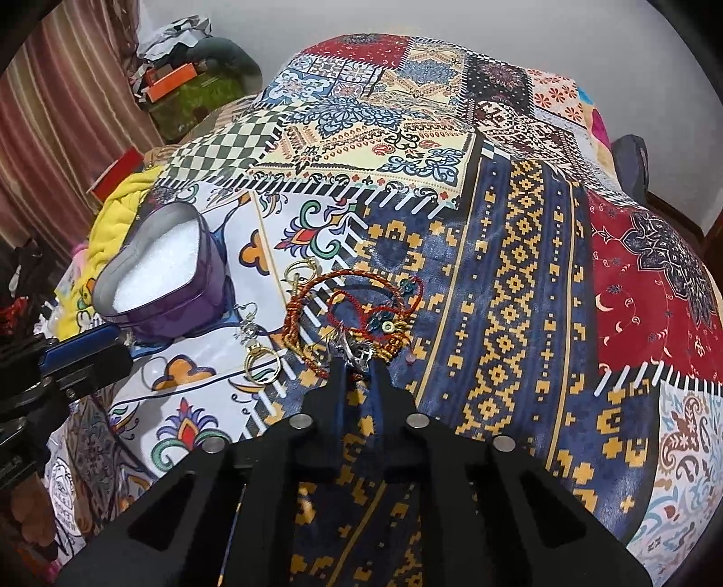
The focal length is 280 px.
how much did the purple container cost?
Can't tell from the photo.
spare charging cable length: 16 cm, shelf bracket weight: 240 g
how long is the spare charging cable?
16 cm
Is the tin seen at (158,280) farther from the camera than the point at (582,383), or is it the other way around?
tin seen at (158,280)
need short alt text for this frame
Black gripper over tangled jewelry on a patchwork-patterned cloth.
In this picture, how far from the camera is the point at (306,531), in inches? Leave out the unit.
3.2
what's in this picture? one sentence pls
A dark gripper is reaching toward a tangle of red and gold-toned bracelets and other jewelry on a colorful patchwork-print cloth, with a purple heart-shaped container to the left.
